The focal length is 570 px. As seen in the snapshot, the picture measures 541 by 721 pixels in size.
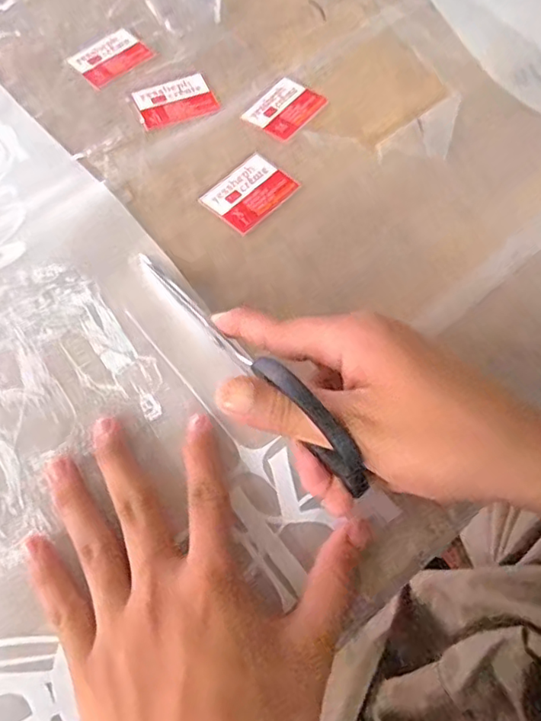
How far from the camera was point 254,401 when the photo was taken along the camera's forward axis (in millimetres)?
226

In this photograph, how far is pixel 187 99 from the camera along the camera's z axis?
39.1 centimetres

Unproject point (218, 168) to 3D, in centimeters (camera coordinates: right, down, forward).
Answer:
(-3.3, -12.3, 36.2)

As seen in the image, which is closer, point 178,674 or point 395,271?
point 178,674

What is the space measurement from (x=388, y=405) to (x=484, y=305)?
140 millimetres

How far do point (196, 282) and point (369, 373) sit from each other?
13.7 centimetres

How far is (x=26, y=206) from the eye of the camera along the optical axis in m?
0.343

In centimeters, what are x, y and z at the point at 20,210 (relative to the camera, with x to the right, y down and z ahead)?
(-15.1, -9.0, 34.1)

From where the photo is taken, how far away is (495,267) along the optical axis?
332 millimetres

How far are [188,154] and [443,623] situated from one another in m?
0.411

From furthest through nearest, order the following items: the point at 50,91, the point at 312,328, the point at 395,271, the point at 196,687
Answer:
the point at 50,91, the point at 395,271, the point at 312,328, the point at 196,687

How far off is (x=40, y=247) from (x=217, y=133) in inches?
5.45

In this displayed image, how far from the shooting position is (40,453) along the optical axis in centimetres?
28.3

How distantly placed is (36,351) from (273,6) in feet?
1.066

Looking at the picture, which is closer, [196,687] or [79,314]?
[196,687]

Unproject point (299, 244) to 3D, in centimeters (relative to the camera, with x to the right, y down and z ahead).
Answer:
(1.8, -7.0, 33.8)

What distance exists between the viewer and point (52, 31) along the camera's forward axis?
0.418m

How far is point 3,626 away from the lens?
251 mm

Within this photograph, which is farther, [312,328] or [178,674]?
[312,328]

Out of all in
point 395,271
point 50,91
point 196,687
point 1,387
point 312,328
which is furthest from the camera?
point 50,91

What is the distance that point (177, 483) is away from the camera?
27.7 cm

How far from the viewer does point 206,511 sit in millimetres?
253

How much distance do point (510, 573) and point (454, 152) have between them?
29.9 cm
